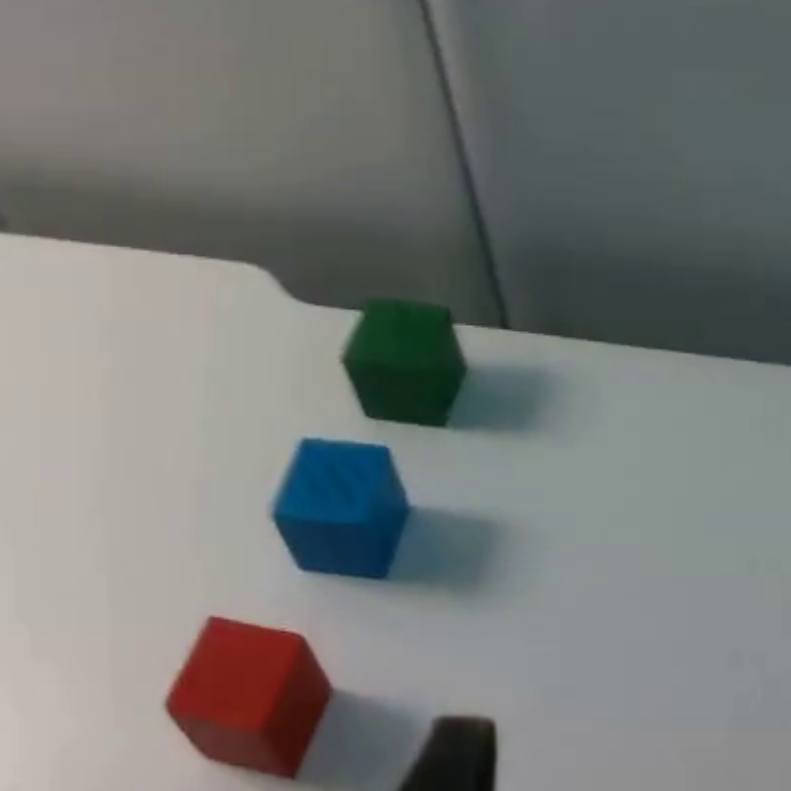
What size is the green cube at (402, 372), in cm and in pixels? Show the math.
Physical size ~ 6.8 cm
Opposite edges: (397, 421), (411, 302)
Size in the image = sqrt((411 - 397)**2 + (421 - 302)**2) = 120 px
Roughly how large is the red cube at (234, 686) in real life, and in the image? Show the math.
Physical size ~ 6.6 cm
Opposite edges: (184, 665), (316, 723)
Size in the image = sqrt((316 - 184)**2 + (723 - 665)**2) = 144 px
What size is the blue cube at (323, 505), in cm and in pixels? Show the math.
Physical size ~ 7.1 cm
Opposite edges: (276, 501), (407, 514)
Size in the image = sqrt((407 - 276)**2 + (514 - 501)**2) = 132 px
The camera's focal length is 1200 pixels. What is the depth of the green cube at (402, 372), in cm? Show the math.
Depth = focal length * physical size / size in the image = 1200 * 6.8 / 120 = 68.0 cm
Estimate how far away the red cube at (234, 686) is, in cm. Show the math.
Depth = focal length * physical size / size in the image = 1200 * 6.6 / 144 = 55.0 cm
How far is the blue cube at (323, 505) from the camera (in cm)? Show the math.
Depth = focal length * physical size / size in the image = 1200 * 7.1 / 132 = 64.5 cm
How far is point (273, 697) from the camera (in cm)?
53.3
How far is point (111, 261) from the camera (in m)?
0.825
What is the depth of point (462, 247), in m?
0.784
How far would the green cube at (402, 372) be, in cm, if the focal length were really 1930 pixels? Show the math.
Depth = focal length * physical size / size in the image = 1930 * 6.8 / 120 = 109.4 cm
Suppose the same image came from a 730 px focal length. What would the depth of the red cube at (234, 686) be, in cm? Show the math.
Depth = focal length * physical size / size in the image = 730 * 6.6 / 144 = 33.5 cm
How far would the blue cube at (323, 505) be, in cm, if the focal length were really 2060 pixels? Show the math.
Depth = focal length * physical size / size in the image = 2060 * 7.1 / 132 = 110.8 cm
